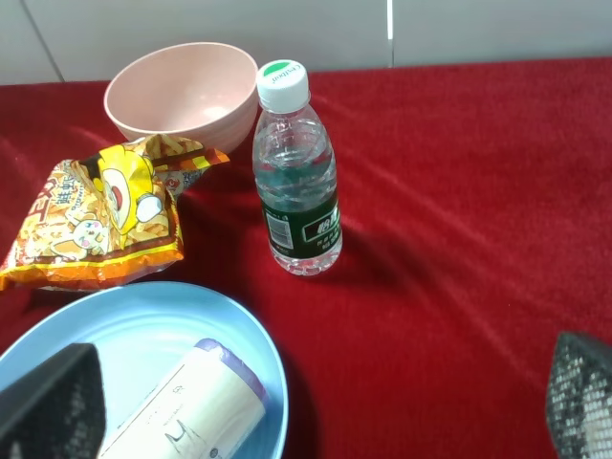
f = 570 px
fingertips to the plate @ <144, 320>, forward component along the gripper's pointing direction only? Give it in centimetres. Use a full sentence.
Only counting the approach direction, the plate @ <144, 320> is forward of the fingertip plane by 27.5 cm.

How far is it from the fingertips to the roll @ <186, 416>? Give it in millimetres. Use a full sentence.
From the end effector fingertips to the roll @ <186, 416> it is 226 mm.

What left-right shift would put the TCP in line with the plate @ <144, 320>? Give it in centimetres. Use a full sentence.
To be in line with the plate @ <144, 320>, the fingertips should slide 12.2 cm left.

